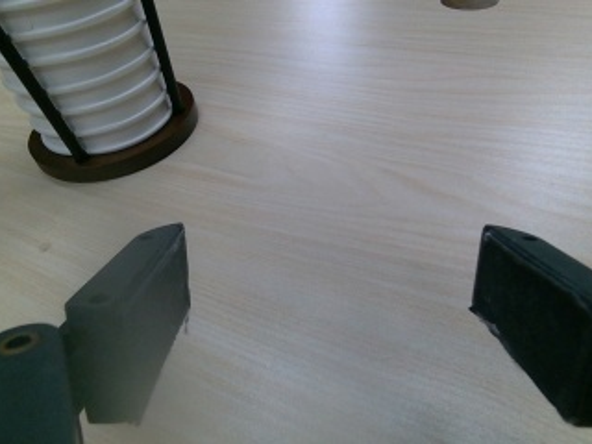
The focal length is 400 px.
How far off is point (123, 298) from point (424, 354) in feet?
0.37

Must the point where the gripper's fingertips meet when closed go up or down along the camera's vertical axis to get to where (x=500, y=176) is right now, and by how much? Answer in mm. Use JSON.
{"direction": "up", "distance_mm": 29}

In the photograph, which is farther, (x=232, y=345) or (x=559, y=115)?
(x=559, y=115)

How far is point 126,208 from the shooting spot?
216mm

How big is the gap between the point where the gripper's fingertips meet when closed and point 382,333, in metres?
0.06

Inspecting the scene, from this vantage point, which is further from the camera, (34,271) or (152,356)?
(34,271)

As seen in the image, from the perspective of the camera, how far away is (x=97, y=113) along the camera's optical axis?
21.7 cm

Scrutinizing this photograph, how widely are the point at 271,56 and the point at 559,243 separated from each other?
0.821 ft

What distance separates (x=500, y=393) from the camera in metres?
0.13

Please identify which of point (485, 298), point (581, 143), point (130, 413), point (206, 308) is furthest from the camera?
point (581, 143)

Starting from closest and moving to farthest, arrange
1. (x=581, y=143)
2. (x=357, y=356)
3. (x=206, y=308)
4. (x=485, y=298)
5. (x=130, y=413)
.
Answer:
(x=130, y=413) → (x=485, y=298) → (x=357, y=356) → (x=206, y=308) → (x=581, y=143)

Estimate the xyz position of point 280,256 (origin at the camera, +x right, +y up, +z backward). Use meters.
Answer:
(-0.007, -0.015, -0.181)

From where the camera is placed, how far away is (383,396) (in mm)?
134

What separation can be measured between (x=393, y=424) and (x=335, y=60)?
0.26 m

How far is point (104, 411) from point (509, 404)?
12.1cm

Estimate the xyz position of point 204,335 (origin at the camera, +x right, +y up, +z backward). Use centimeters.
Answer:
(-3.6, -4.5, -15.8)

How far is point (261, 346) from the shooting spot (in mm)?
152

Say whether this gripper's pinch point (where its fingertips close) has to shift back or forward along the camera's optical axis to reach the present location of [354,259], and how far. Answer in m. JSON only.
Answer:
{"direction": "forward", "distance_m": 0.063}

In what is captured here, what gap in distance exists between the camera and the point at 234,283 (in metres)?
0.17

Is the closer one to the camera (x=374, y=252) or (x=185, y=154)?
(x=374, y=252)

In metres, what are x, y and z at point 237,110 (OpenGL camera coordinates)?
(-0.040, 0.076, -0.274)

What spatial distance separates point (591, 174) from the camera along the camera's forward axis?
195 millimetres

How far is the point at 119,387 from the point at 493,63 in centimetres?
30.3

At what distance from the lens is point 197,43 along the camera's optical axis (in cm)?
36.1

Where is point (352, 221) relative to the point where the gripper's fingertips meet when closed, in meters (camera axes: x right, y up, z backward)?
(0.018, 0.007, -0.079)

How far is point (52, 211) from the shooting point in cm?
22.0

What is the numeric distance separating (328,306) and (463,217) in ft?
0.25
